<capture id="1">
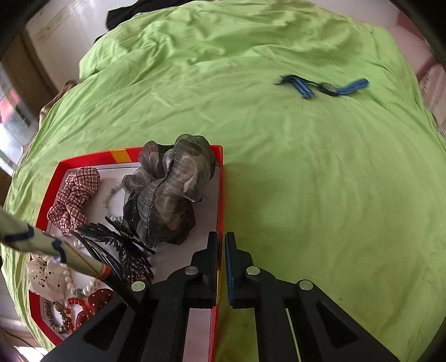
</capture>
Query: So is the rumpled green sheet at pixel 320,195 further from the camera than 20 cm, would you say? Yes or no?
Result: No
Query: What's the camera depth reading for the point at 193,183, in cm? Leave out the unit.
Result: 11.3
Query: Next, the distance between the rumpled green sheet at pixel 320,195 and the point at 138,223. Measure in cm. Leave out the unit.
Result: 16.9
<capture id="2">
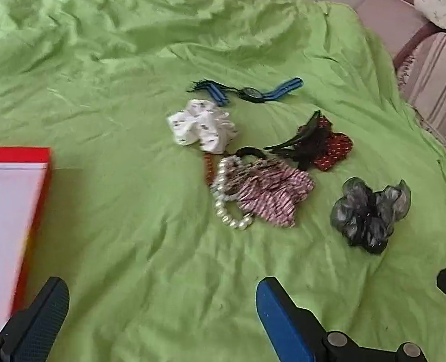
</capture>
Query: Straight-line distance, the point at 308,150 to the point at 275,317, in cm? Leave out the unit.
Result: 32.7
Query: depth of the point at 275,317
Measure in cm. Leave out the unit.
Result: 8.9
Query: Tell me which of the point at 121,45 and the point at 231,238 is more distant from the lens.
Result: point at 121,45
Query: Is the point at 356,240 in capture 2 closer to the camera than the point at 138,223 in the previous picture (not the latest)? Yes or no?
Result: No
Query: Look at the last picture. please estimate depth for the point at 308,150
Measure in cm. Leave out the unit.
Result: 38.7
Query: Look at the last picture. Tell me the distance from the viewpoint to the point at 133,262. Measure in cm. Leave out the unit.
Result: 22.5
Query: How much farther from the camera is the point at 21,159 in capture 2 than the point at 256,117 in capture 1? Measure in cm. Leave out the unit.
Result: 4.8
